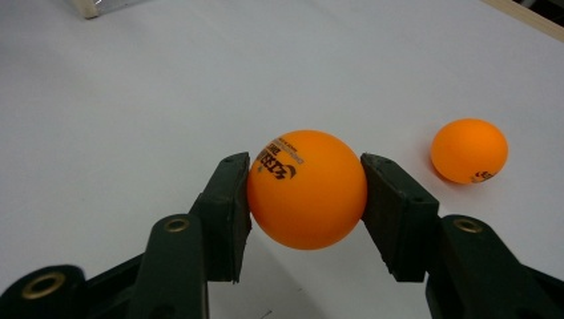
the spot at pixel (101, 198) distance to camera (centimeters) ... 16
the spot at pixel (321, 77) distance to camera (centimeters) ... 23
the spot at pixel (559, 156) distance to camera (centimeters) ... 21
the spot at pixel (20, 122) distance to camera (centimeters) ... 18
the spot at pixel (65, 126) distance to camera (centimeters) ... 18
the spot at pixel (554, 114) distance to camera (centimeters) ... 23
